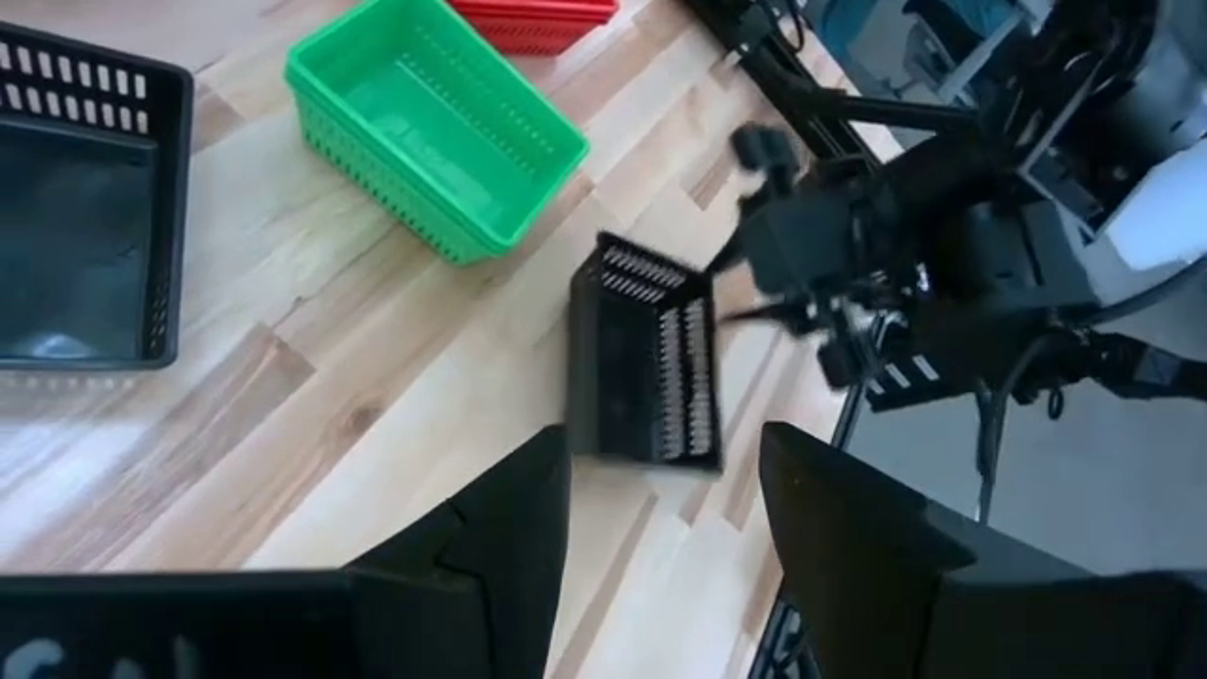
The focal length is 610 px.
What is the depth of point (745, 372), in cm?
54.2
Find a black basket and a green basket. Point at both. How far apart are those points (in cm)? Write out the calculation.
Black basket: at (644, 417), depth ≈ 46.4 cm
Green basket: at (425, 115), depth ≈ 42.3 cm
Gap in the image plane ≈ 26.4 cm
Depth gap = 46.4 − 42.3 = 4.1 cm
Distance = √(gap in the image plane² + depth gap²) = √(26.4² + 4.1²) = 26.7 cm
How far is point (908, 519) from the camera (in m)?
0.069
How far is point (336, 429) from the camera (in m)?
0.344
